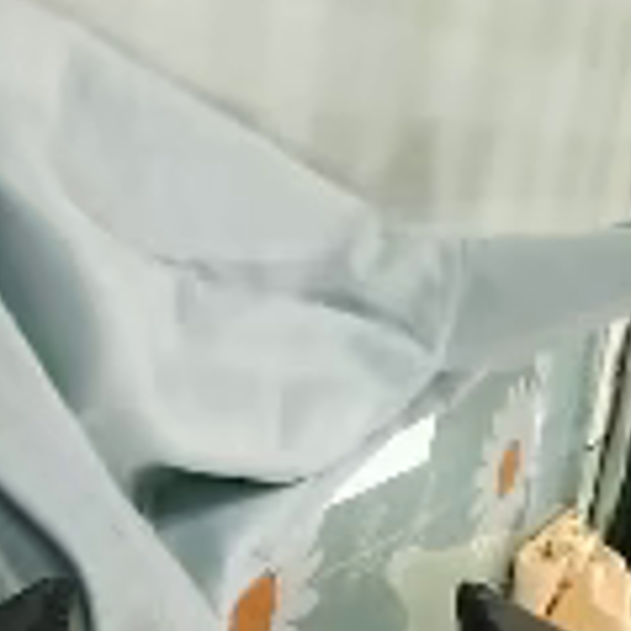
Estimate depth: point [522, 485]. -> 81.0 centimeters
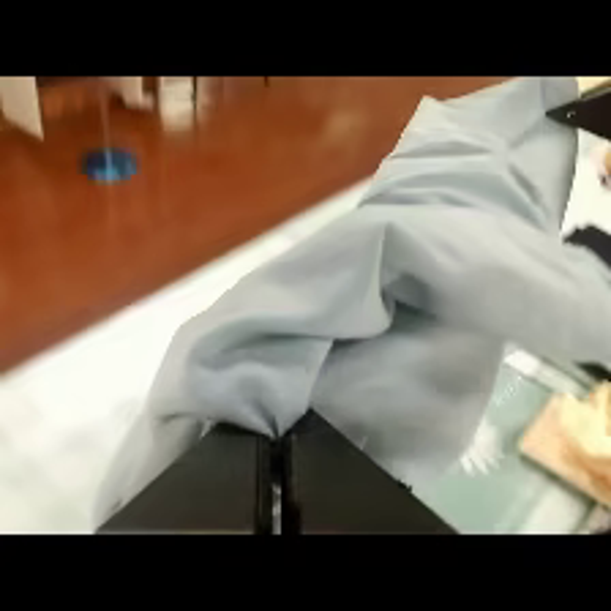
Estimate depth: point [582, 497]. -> 85.0 centimeters
